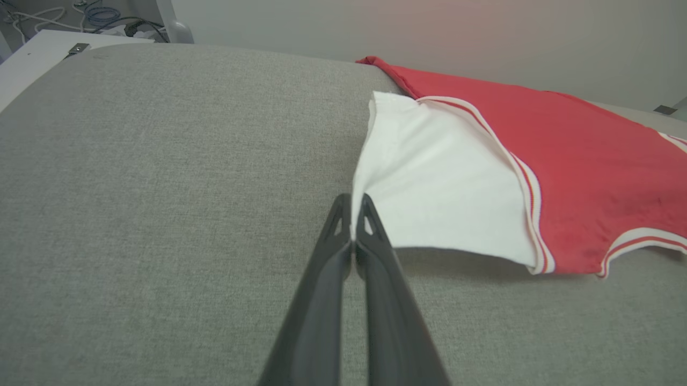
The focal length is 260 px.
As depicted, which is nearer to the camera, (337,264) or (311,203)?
(337,264)

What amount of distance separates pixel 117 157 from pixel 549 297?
0.339 metres

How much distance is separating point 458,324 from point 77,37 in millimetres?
872

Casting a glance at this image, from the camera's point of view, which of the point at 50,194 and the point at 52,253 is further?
the point at 50,194

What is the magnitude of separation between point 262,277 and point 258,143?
0.358 feet

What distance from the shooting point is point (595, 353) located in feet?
0.557

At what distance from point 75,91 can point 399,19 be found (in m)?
0.485

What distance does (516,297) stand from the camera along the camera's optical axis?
18.1 cm

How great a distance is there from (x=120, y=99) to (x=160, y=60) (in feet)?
0.232

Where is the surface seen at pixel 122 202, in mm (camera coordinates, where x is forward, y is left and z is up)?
(176, 151, -13)

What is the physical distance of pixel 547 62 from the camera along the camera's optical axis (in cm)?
53.0

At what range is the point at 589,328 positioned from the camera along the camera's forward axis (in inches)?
6.98

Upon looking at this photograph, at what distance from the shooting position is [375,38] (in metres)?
0.512

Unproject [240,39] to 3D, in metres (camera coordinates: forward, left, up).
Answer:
(0.527, 0.207, 0.294)

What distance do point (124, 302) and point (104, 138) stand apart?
0.137m

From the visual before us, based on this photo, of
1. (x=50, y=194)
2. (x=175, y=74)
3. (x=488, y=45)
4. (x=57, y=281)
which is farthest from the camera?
(x=488, y=45)

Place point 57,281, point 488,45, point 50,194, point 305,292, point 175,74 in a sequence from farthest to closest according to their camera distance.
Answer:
point 488,45
point 175,74
point 50,194
point 57,281
point 305,292

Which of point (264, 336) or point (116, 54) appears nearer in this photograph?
point (264, 336)

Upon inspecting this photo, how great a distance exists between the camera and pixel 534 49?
0.510 m

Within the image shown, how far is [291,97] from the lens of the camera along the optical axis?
25.8cm

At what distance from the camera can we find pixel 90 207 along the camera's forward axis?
17.2cm

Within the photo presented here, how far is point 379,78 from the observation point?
1.000 ft

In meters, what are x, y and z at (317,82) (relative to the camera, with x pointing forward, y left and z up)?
(0.280, 0.027, 0.108)
